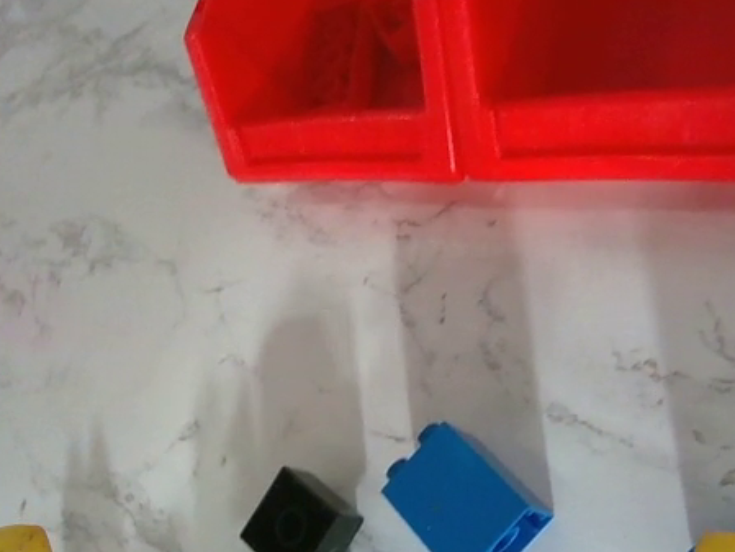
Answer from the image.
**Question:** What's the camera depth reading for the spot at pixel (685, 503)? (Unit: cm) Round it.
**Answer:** about 19 centimetres

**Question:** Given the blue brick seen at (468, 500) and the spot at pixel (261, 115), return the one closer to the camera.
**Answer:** the blue brick seen at (468, 500)

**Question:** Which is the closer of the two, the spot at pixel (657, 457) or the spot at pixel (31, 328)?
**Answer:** the spot at pixel (657, 457)

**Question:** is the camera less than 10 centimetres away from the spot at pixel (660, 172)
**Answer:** nope

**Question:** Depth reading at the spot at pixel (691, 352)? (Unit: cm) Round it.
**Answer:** about 21 centimetres

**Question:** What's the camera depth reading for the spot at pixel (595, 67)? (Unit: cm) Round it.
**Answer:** about 26 centimetres

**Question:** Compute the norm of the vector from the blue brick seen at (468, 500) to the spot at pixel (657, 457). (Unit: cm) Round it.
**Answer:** about 6 centimetres

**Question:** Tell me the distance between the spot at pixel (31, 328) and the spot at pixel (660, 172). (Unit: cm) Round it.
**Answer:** about 36 centimetres

